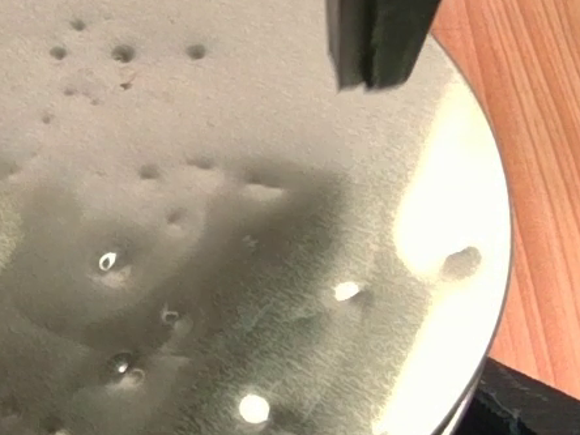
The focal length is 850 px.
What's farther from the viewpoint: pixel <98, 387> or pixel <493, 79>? pixel <493, 79>
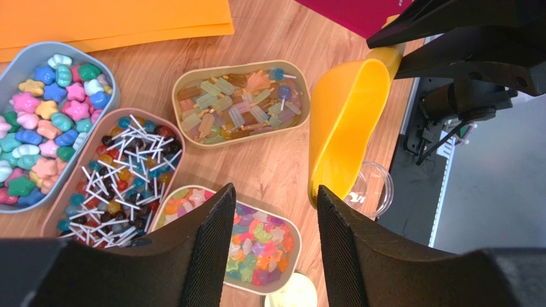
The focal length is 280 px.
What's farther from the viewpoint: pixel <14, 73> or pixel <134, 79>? pixel <134, 79>
